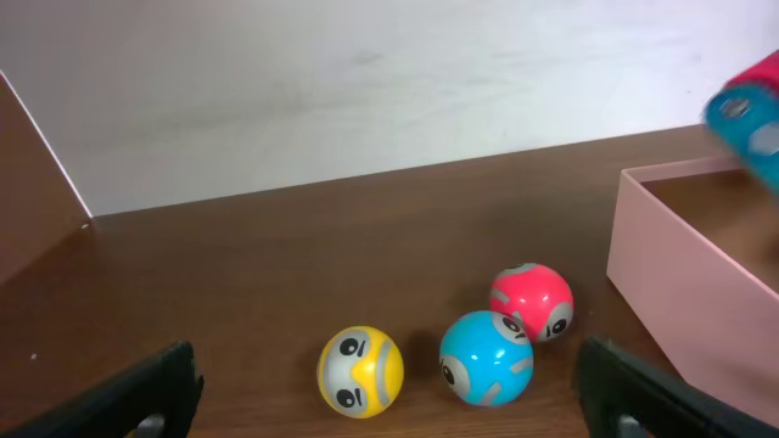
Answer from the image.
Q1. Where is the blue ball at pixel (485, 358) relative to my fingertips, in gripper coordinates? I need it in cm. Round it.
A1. right 6 centimeters, down 10 centimeters, forward 10 centimeters

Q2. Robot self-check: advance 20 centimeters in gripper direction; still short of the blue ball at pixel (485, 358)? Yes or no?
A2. no

